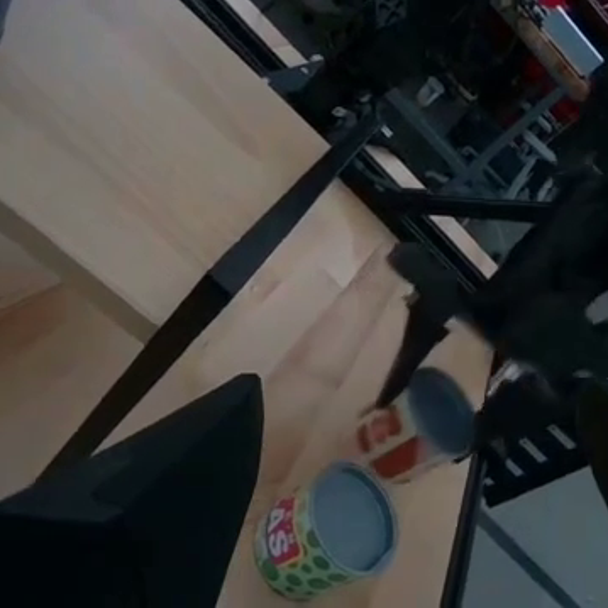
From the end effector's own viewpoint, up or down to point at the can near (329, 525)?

Down

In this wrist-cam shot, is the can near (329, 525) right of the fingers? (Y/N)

N

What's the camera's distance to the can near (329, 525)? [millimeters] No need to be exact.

303 mm

